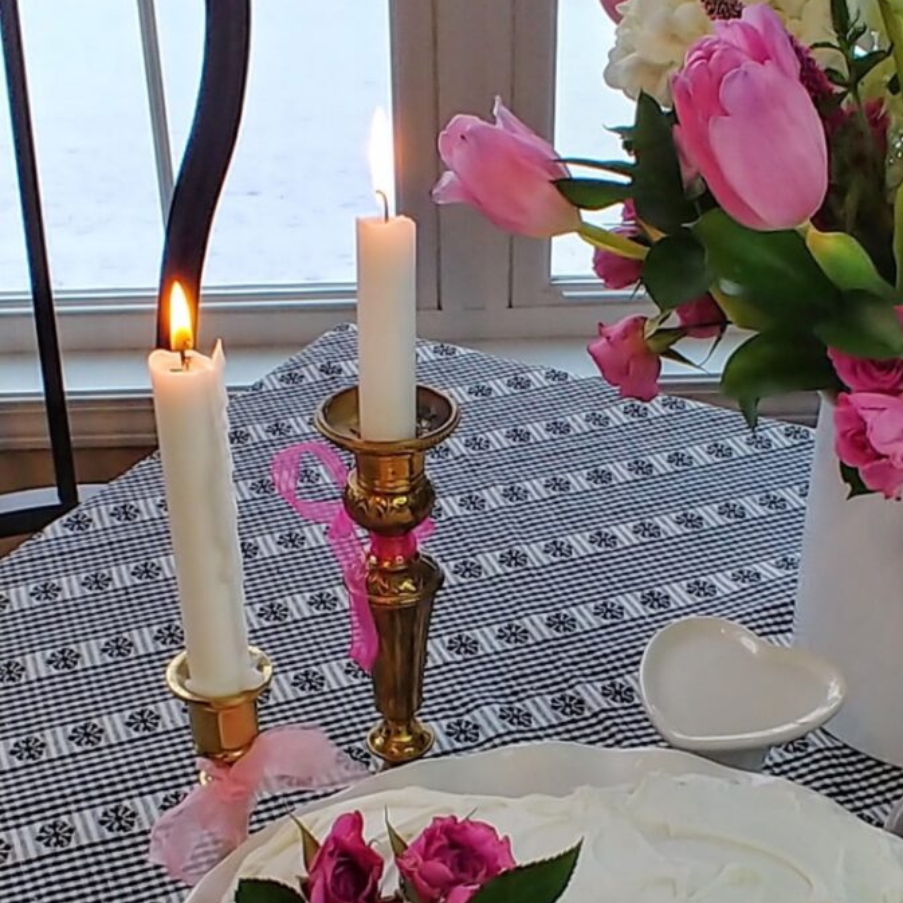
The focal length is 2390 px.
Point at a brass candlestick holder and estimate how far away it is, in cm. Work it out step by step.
Position in the image: (396, 556)
Edges: (356, 388), (407, 761)
Apparent size = sqrt((407 - 356)^2 + (761 - 388)^2) = 376 px
Physical size ≈ 14.7 cm
Depth = focal length * physical size / apparent size = 2390 * 14.7 / 376 = 93.4 cm
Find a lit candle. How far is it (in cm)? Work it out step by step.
Position in the image: (200, 505)
Edges: (175, 285), (222, 695)
Apparent size = sqrt((222 - 175)^2 + (695 - 285)^2) = 413 px
Physical size ≈ 14.4 cm
Depth = focal length * physical size / apparent size = 2390 * 14.4 / 413 = 83.3 cm
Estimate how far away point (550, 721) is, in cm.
113.9
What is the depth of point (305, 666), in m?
1.183
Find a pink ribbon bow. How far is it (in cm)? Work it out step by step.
Position in the image: (239, 794)
Edges: (150, 860), (330, 739)
Apparent size = sqrt((330 - 150)^2 + (860 - 739)^2) = 217 px
Physical size ≈ 8.5 cm
Depth = focal length * physical size / apparent size = 2390 * 8.5 / 217 = 93.6 cm
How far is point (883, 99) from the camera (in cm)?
95.1
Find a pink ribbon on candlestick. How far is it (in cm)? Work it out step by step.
Position in the image: (342, 536)
Edges: (301, 440), (373, 664)
Apparent size = sqrt((373 - 301)^2 + (664 - 440)^2) = 235 px
Physical size ≈ 9.8 cm
Depth = focal length * physical size / apparent size = 2390 * 9.8 / 235 = 99.7 cm
